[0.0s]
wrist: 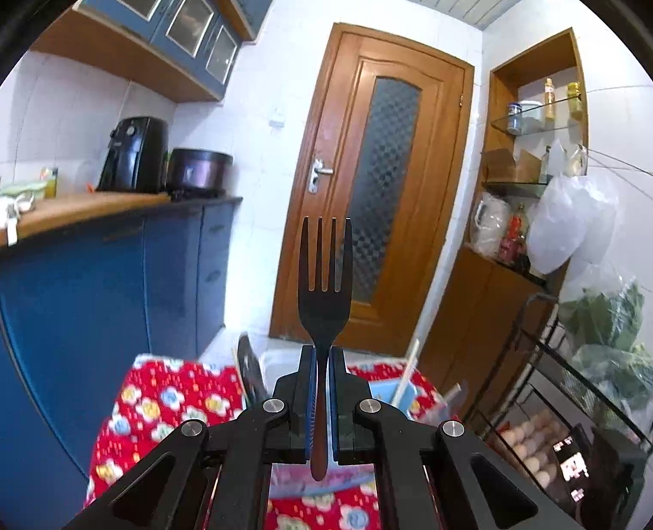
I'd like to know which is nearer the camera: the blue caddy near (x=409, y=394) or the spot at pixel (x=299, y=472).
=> the spot at pixel (x=299, y=472)
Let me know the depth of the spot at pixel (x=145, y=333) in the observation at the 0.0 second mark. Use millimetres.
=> 664 mm
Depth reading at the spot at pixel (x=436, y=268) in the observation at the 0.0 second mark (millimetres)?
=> 1450 mm
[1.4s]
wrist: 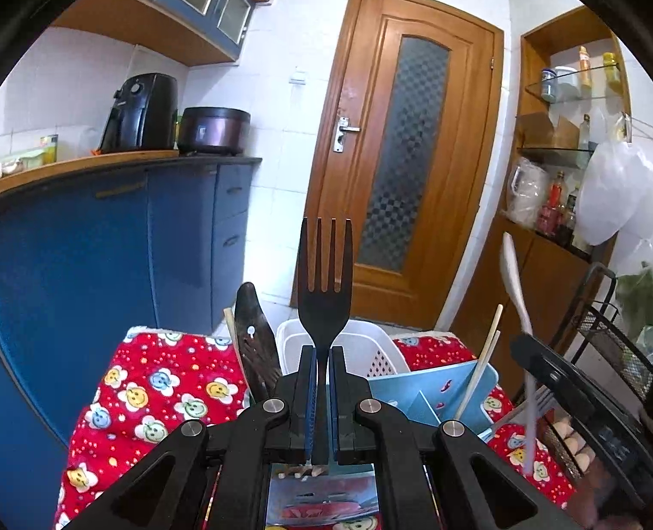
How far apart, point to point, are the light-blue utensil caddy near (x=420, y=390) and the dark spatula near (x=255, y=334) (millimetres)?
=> 136 mm
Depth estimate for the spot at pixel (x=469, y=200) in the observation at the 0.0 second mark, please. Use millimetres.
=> 1268 mm
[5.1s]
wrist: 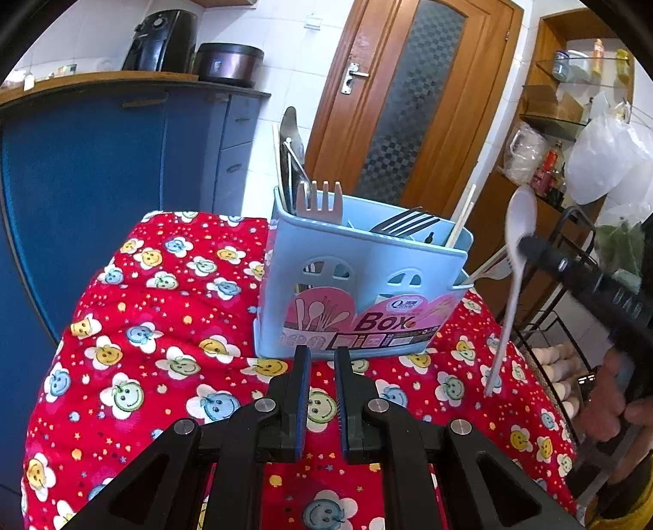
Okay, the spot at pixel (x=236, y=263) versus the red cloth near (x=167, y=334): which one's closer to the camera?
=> the red cloth near (x=167, y=334)
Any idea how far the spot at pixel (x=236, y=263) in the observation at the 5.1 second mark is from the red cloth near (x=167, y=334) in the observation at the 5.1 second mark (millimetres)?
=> 138 mm
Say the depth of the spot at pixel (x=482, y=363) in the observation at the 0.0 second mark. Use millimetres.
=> 891 mm
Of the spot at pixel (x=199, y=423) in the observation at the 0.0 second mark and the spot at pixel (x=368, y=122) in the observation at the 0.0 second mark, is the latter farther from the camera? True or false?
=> true
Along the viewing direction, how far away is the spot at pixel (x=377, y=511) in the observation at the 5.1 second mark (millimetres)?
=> 123 mm
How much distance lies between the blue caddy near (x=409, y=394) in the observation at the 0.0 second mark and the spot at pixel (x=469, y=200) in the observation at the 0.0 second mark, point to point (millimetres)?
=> 1304 mm
